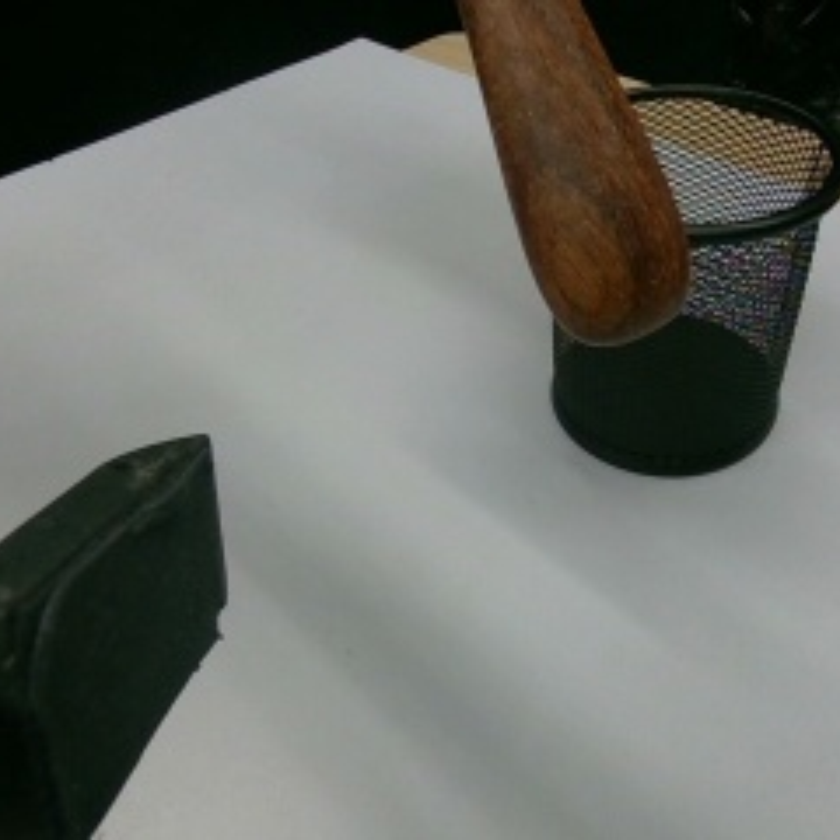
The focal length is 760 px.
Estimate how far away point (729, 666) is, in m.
0.211
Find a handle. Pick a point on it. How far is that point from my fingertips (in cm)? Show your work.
Where the fingertips would meet: at (559, 463), depth ≈ 11.2 cm
Handle: at (596, 215), depth ≈ 13.8 cm
Forward = object depth − fingertip depth = 13.8 − 11.2 = 2.6 cm
Right of the fingertips ≈ 0.9 cm
Down from the fingertips ≈ -4.3 cm
Distance = √(forward² + right² + down²) = √(2.6² + 0.9² + (-4.3)²) = 5.1 cm
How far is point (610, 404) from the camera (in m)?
0.249
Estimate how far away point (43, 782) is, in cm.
5.6
